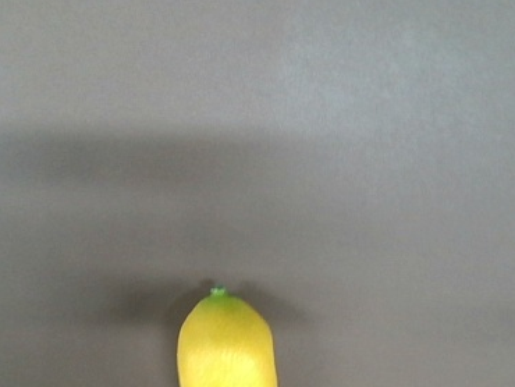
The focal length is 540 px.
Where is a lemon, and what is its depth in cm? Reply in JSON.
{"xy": [224, 343], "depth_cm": 30.0}
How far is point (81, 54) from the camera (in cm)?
32.1
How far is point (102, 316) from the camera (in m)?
0.359
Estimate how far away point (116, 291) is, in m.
0.355
